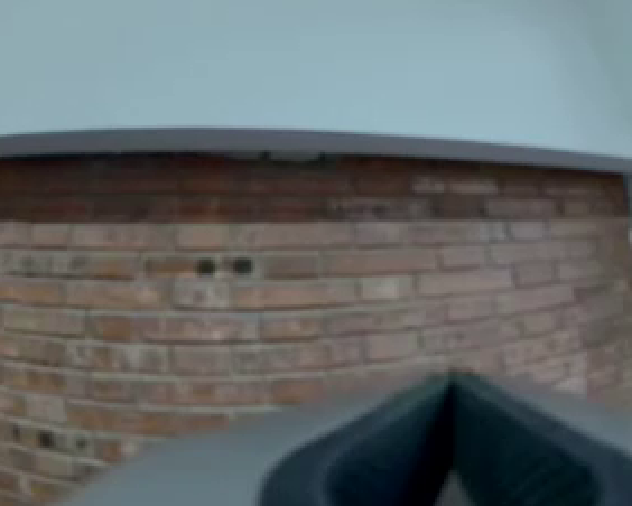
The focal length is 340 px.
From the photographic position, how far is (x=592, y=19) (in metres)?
0.680

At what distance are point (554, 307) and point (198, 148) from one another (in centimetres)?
85.8

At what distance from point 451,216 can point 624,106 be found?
2.103 feet

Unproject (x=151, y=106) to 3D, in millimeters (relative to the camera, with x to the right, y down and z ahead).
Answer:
(-319, -256, 611)

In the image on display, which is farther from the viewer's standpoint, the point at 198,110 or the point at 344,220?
the point at 344,220

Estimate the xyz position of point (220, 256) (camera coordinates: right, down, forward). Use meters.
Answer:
(-0.188, 0.008, 0.704)

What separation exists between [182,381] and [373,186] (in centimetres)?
54.4

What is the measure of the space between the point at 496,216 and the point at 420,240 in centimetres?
20.3

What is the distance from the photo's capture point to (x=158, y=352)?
67.5cm

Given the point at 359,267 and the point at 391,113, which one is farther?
the point at 359,267

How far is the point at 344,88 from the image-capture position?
612 millimetres

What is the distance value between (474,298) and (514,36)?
26.93 inches

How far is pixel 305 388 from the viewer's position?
65.5 cm

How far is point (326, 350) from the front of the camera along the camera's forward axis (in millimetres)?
666

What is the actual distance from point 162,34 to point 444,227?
2.406 feet

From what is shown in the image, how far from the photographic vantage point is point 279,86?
0.614m

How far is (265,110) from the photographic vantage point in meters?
0.605

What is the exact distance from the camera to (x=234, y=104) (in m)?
0.608

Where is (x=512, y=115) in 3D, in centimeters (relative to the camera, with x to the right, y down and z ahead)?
(41.0, -30.2, 60.2)

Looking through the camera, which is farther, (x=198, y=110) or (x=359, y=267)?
(x=359, y=267)

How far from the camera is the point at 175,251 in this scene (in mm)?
707
